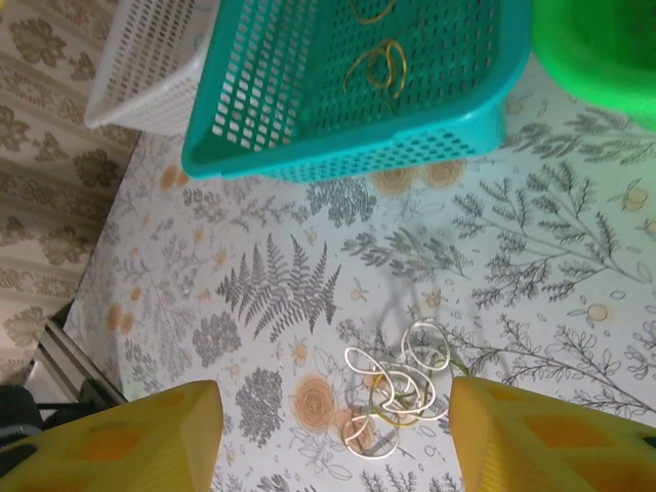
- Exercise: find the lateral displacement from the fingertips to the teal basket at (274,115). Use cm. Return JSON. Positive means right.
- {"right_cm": -5.3}
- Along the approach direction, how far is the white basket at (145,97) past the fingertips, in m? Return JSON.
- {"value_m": 0.367}
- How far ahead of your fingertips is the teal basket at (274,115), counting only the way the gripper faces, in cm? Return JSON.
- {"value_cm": 32.8}
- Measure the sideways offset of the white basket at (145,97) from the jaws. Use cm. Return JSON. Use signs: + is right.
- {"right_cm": -19.0}
